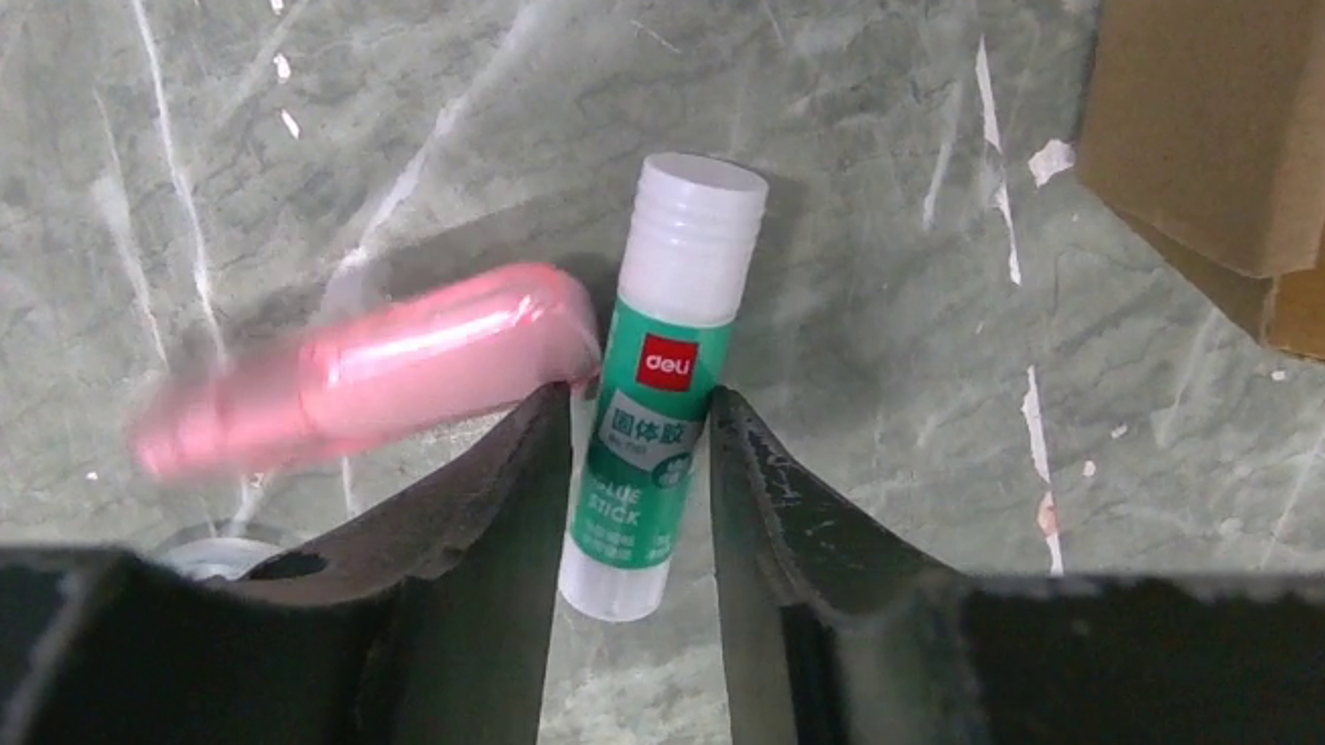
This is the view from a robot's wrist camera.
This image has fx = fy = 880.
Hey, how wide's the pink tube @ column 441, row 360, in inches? Something like 0.9 inches.
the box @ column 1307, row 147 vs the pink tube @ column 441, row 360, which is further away Farther: the pink tube
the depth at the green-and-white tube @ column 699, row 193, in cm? Its depth is about 12.7 centimeters.
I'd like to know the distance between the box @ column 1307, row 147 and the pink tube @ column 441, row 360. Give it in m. About 0.120 meters.
